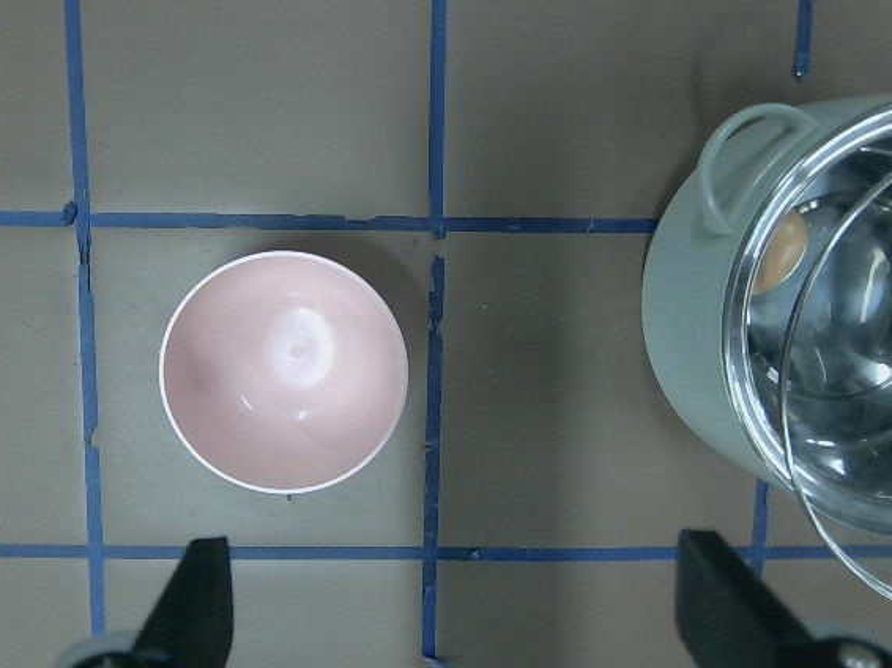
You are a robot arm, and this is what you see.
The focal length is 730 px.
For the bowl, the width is fifteen centimetres.
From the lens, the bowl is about fifty centimetres away.
